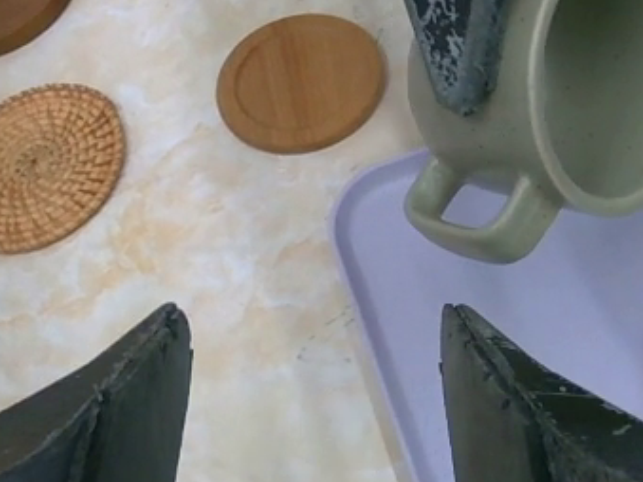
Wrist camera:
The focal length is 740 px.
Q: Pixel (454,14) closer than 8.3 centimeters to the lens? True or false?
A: False
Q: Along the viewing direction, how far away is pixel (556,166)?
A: Approximately 15.9 centimeters
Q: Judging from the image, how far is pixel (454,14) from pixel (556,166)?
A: Approximately 3.9 centimeters
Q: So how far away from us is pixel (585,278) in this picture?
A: Approximately 31.3 centimeters
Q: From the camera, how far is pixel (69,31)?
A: Approximately 45.0 centimeters
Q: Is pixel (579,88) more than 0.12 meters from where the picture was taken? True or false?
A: True
